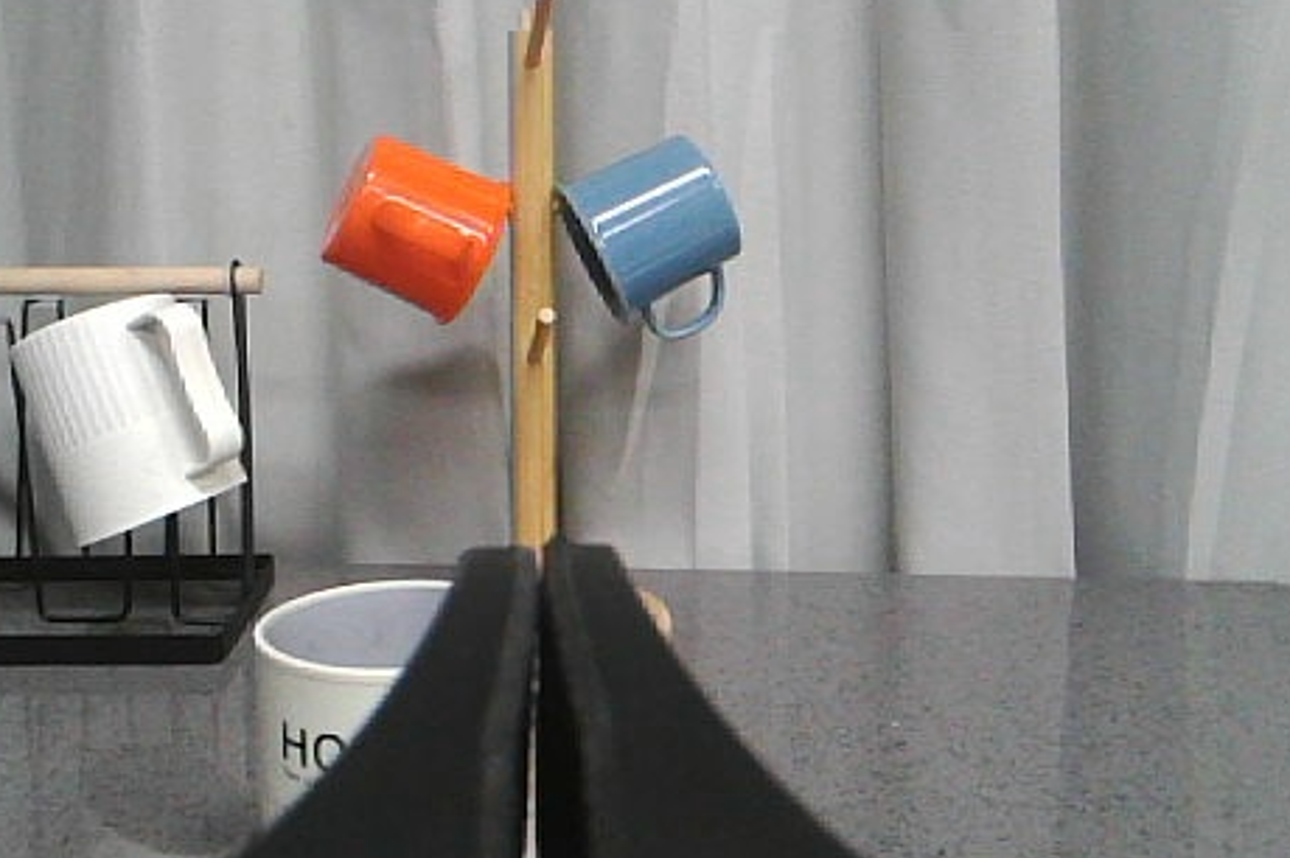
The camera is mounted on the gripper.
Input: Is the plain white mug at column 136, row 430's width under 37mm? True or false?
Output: false
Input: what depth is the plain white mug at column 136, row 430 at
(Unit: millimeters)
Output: 630mm
